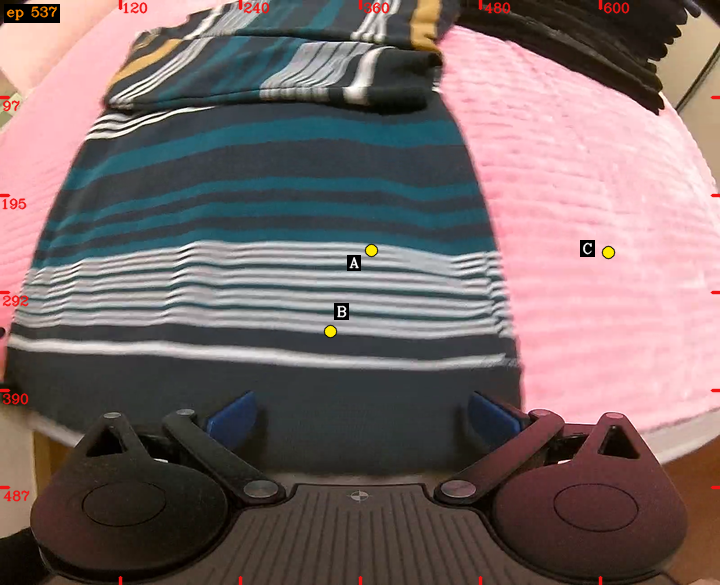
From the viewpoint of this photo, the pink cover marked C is 19.7 cm away.
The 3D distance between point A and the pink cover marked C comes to 18.3 cm.
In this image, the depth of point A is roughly 20.8 cm.
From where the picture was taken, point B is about 18.9 cm away.
